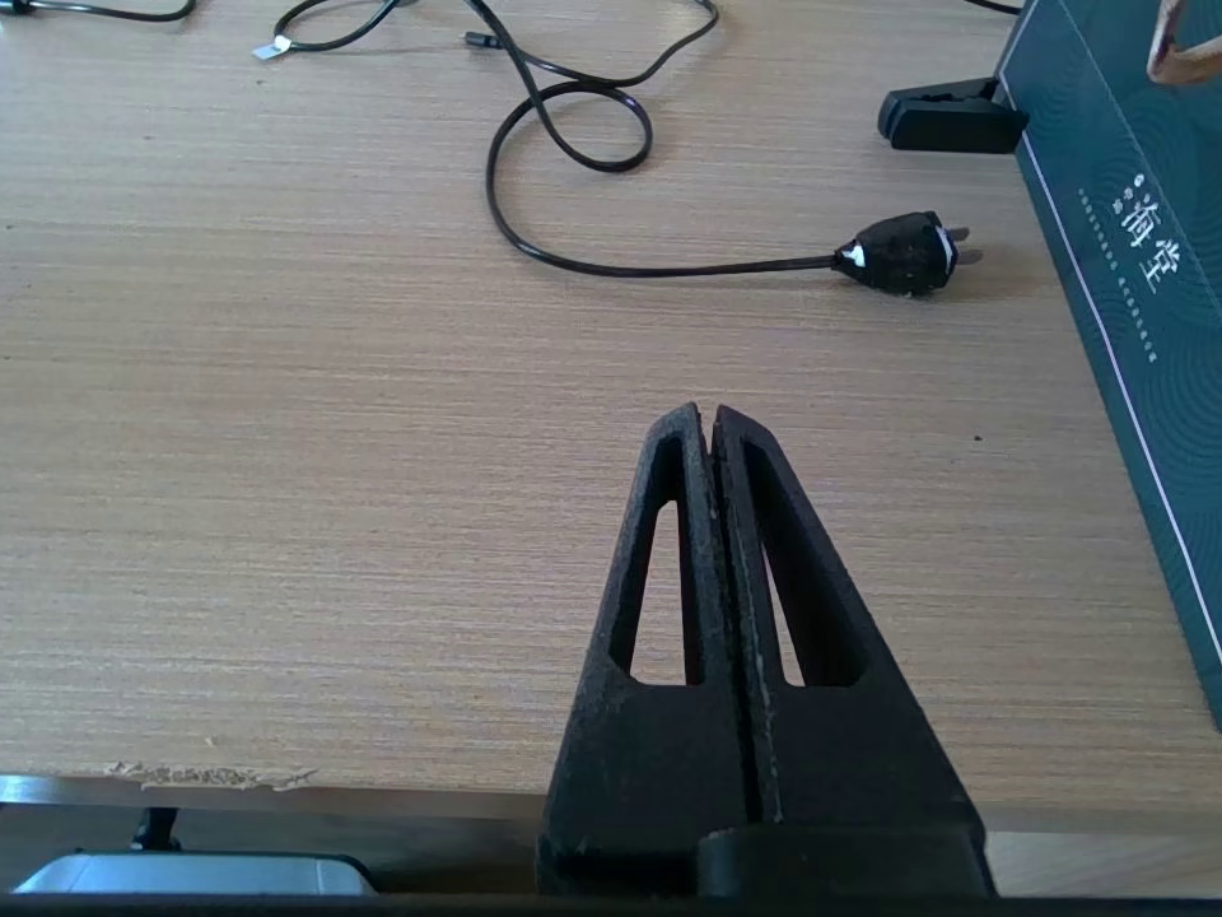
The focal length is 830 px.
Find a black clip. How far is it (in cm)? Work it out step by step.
Position in the image: (948, 119)
Edge pixels: (880, 115), (1026, 115)
Apparent size = 1026 - 880 = 146 px
Physical size ≈ 6.3 cm
Depth = focal length · physical size / apparent size = 830 · 6.3 / 146 = 35.8 cm
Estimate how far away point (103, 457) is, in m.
0.274
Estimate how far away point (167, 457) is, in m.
0.275
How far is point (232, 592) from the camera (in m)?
0.250
